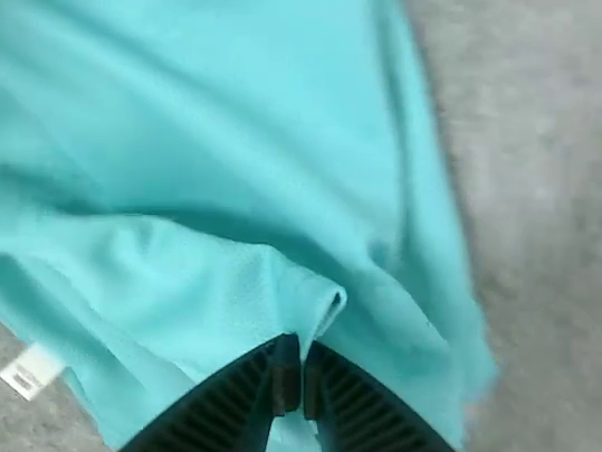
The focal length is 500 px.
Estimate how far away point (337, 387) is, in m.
0.111
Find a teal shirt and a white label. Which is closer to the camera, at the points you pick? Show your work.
Teal shirt: at (188, 168), depth: about 15.1 cm
White label: at (26, 375), depth: about 19.4 cm
Compare the depths: 15.1 < 19.4
Answer: teal shirt
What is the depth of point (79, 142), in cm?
15.1
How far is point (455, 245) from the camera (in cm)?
15.8
